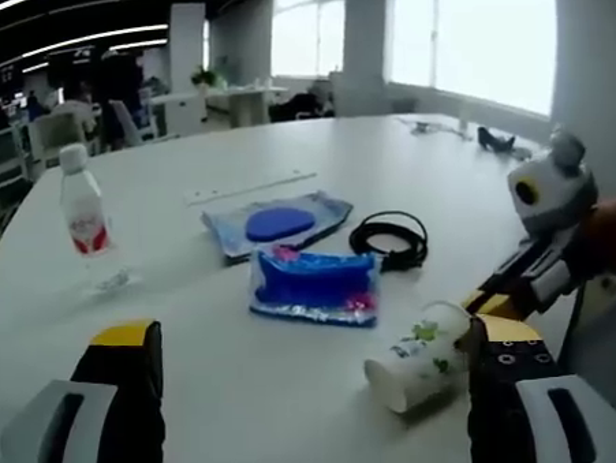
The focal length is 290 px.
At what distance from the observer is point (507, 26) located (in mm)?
1444

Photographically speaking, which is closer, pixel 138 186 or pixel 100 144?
pixel 138 186

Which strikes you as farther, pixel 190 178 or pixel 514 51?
pixel 514 51

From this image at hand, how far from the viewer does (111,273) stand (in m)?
0.28

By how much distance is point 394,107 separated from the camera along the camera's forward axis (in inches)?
103.88

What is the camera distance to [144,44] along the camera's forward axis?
430.0 centimetres

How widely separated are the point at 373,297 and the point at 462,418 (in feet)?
0.52

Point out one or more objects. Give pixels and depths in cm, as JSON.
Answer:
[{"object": "desk", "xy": [292, 399], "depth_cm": 21.0}]

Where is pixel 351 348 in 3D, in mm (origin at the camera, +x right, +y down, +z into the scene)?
(41, 111, 256)

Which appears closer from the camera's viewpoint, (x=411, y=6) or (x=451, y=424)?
(x=451, y=424)

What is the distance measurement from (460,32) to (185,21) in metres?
5.01

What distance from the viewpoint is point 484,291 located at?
21.2 centimetres

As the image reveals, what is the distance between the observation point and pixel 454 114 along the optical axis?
7.138ft

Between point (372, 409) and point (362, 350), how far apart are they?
63 millimetres

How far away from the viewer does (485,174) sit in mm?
704

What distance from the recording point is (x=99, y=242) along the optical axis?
0.838ft

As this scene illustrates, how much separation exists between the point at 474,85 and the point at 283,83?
2877 millimetres

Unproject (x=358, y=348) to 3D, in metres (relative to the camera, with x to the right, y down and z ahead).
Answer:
(0.047, 0.112, 0.256)
